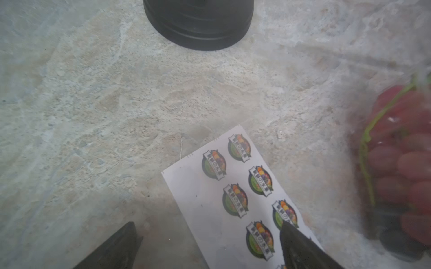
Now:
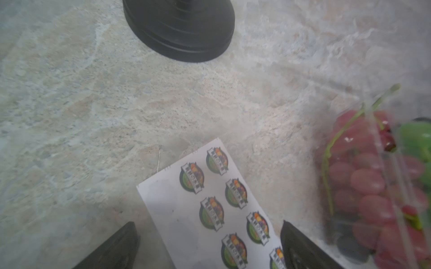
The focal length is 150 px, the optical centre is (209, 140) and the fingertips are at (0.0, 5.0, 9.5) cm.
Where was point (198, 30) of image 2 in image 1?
[215, 16]
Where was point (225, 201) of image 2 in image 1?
[248, 188]
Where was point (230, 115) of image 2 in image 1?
[251, 101]
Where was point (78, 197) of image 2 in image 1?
[111, 181]
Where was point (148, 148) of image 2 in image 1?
[170, 136]
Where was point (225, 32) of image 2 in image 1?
[244, 15]
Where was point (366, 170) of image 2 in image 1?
[418, 153]
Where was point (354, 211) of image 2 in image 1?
[403, 201]
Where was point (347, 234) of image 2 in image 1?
[393, 228]
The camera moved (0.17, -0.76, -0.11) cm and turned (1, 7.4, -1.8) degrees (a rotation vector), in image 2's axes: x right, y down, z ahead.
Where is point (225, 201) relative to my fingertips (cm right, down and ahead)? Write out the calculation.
In image 1: (248, 188)
Lens distortion: small
With the camera's turn undone = (248, 188) rotated by (-1, -7.4, 1.8) degrees = (227, 191)
Shift in y = 191 - 201 = -10 px
Pixels from centre = 191 - 140 = 51 px
Depth = (focal length * move down - pixels from centre * move ahead) / shift = (150 * (-0.76) - 51 * (-0.11)) / (-10) = (-114 - (-5.61)) / (-10) = -108.39 / (-10) = 10.8 cm
Right of the camera ≈ 1.1 cm
Down from the camera ≈ 4.1 cm
From the fingertips = (right, down, depth) - fingertips = (1.1, 4.1, 10.8) - (0.0, 5.0, 9.5) = (1.1, -0.9, 1.3) cm
Would the fingertips close on that exact spot? no
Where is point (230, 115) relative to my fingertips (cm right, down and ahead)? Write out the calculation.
In image 1: (251, 101)
Lens distortion: small
With the camera's turn undone = (251, 101) rotated by (-1, -7.4, 1.8) degrees = (232, 106)
Shift in y = 106 - 115 = -9 px, too small to triangulate
Depth by eye ≈ 14.3 cm
Right of the camera ≈ 2.0 cm
Down from the camera ≈ -2.2 cm
From the fingertips = (right, down, depth) - fingertips = (2.0, -2.2, 14.3) - (0.0, 5.0, 9.5) = (2.0, -7.2, 4.8) cm
Would the fingertips close on that exact spot? no
